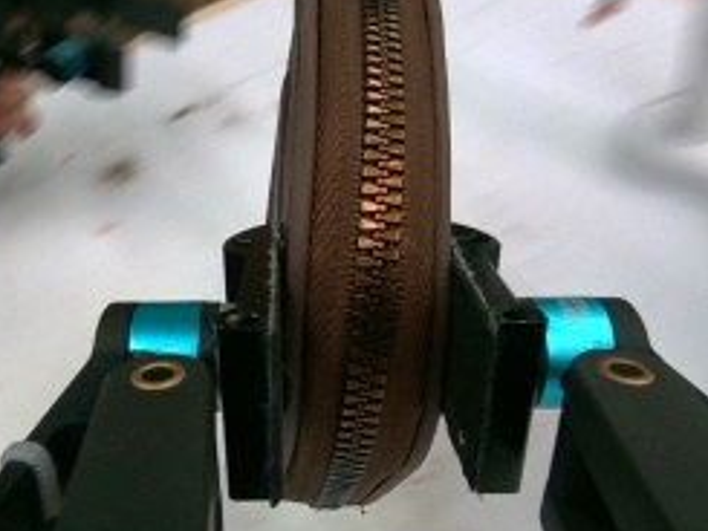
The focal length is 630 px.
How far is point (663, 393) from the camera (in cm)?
7.0
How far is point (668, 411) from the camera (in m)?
0.07
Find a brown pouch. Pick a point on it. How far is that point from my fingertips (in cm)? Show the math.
Where the fingertips would meet: pixel (355, 347), depth ≈ 11.2 cm
Brown pouch: pixel (359, 203), depth ≈ 9.0 cm
Forward = object depth - fingertip depth = 9.0 - 11.2 = -2.2 cm
Right of the fingertips ≈ -0.1 cm
Down from the fingertips ≈ -2.2 cm
Distance = √(forward² + right² + down²) = √((-2.2)² + (-0.1)² + (-2.2)²) = 3.1 cm
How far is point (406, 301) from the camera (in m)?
0.09
